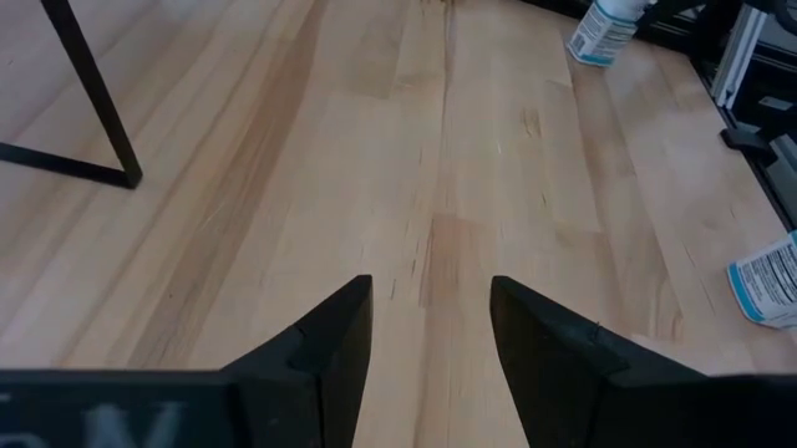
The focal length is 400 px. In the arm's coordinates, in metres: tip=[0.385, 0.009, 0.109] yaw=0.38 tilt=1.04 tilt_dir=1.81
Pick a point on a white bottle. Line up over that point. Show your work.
White bottle: pixel (607, 26)
Spot straight below the gripper: (369, 411)
Error right in the image ~ 0.224 m
Error up in the image ~ 0.374 m
Image right, in the arm's axes = (cos(yaw), sin(yaw)) = (cos(0.38), sin(0.38)) = (0.929, 0.371)
Image up, in the arm's axes = (-sin(yaw), cos(yaw)) = (-0.371, 0.929)
Move = error right * image right + error up * image up = 0.224 * (0.929, 0.371) + 0.374 * (-0.371, 0.929) = (0.069, 0.431) m
New position = tip + move = (0.385, 0.009) + (0.069, 0.431) = (0.454, 0.440) m
Length of the move = sqrt(0.069**2 + 0.431**2) = 0.436 m
Already lined up (within 0.02 m)? 0.436 >= 0.02, so no
